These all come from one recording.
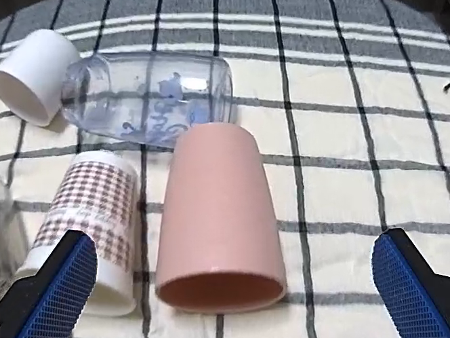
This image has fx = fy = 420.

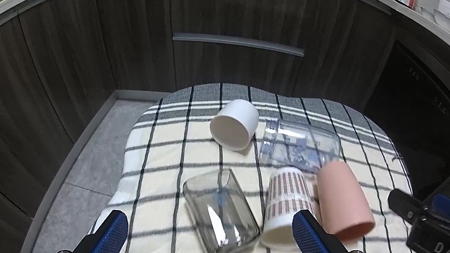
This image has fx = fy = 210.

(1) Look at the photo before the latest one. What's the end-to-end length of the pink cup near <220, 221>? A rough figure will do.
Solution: It's 12 centimeters long.
